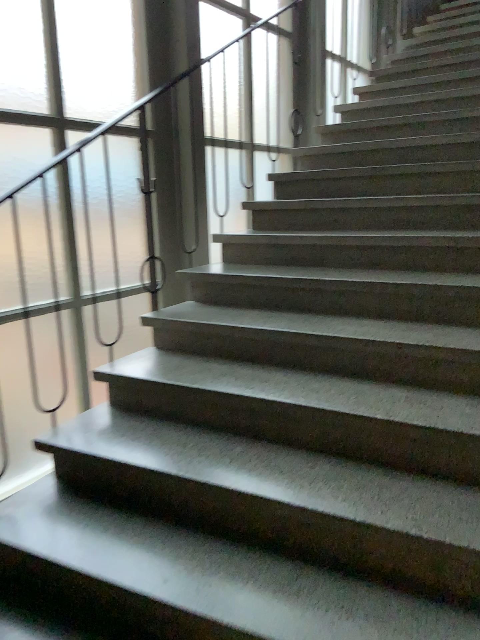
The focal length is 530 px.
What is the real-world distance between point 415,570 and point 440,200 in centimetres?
181

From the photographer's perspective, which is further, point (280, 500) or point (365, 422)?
point (365, 422)

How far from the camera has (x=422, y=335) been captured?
189cm

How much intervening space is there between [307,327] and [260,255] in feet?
2.64

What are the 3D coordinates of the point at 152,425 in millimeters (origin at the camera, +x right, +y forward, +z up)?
(-317, 1956, -410)

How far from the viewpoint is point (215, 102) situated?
3.40 m

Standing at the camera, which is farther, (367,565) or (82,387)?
(82,387)

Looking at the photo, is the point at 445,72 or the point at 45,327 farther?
the point at 445,72

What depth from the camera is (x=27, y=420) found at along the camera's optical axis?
2.05 meters

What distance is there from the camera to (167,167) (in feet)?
9.09

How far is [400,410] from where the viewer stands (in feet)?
5.53

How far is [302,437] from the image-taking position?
68.8 inches

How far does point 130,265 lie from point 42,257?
33.0 inches

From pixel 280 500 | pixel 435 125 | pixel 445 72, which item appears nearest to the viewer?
pixel 280 500

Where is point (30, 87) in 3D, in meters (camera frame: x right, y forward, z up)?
(-0.92, 2.34, 0.99)

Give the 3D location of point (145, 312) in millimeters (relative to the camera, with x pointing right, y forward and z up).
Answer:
(-501, 2850, 2)

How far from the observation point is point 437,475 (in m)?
1.54

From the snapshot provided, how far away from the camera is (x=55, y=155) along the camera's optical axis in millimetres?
2510

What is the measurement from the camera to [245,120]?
325 cm

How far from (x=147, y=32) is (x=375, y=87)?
2.02 metres

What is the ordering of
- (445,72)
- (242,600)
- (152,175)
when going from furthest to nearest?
(445,72) > (152,175) > (242,600)

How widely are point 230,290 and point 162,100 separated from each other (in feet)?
3.52

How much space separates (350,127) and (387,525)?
2.83m
